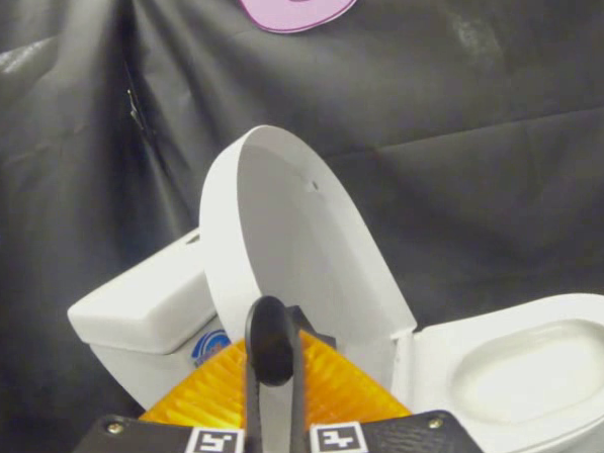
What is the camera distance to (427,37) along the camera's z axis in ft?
1.823

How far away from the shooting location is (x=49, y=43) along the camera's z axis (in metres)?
0.431

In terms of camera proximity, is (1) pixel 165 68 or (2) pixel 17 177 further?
(1) pixel 165 68

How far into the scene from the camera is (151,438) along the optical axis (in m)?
0.060

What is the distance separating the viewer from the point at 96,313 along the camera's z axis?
0.590 feet

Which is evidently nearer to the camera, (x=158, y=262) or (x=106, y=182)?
(x=158, y=262)

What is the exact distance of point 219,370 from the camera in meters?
0.107

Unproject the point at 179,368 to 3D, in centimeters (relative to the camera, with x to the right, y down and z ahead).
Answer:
(-7.5, 10.4, 18.1)

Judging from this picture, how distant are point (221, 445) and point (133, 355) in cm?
16.1

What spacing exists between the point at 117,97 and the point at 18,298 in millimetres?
494

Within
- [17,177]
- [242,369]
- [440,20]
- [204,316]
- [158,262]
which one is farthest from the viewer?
[440,20]

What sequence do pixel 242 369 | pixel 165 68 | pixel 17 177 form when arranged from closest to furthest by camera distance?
1. pixel 242 369
2. pixel 17 177
3. pixel 165 68

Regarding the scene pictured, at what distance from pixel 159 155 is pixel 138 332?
1.846ft

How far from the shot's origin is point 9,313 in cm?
40.2

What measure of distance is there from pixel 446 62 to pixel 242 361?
0.716 metres

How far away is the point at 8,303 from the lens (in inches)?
15.90

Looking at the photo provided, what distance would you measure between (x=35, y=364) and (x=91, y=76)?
0.651m

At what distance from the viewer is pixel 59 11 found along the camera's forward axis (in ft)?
1.373

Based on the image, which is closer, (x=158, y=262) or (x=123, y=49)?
(x=158, y=262)

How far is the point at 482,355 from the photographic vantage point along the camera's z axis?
0.440m

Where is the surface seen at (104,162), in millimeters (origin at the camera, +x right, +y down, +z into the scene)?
(-361, -134, 523)

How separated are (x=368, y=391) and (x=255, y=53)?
77.7 centimetres

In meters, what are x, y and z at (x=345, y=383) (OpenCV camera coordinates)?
(0.016, 0.061, 0.100)
